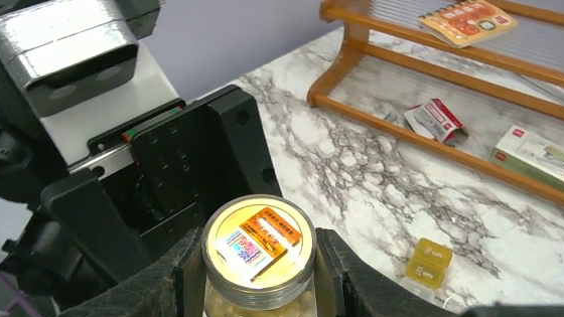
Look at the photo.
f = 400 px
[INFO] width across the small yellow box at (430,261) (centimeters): 3.8
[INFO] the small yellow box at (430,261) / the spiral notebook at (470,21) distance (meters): 0.314
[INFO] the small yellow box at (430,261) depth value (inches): 18.5
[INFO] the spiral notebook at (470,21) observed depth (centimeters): 51.1
